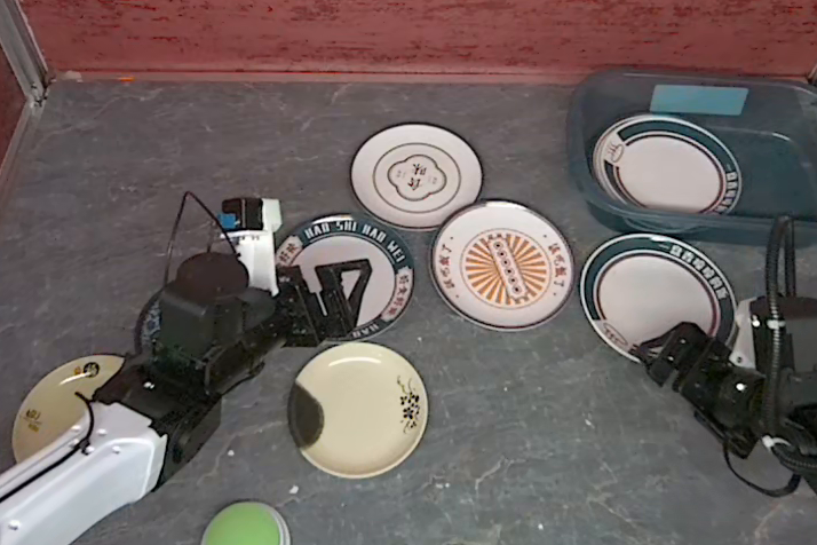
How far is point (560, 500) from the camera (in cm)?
85.6
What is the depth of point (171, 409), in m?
0.627
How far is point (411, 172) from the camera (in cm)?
112.6
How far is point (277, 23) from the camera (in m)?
1.199
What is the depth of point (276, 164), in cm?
114.8
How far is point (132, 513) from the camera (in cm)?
84.3
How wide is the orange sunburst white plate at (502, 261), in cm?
17.8
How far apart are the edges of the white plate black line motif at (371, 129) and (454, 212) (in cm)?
16.8
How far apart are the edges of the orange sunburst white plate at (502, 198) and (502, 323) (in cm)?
17.4
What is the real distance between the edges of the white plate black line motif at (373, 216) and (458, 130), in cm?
17.7
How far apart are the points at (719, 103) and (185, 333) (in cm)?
84.2
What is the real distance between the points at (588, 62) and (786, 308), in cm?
64.0
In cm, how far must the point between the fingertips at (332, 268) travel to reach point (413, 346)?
18.1
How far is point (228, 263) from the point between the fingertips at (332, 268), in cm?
18.9
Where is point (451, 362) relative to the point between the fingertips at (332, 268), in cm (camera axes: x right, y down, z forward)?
12.9, 12.3, 10.7
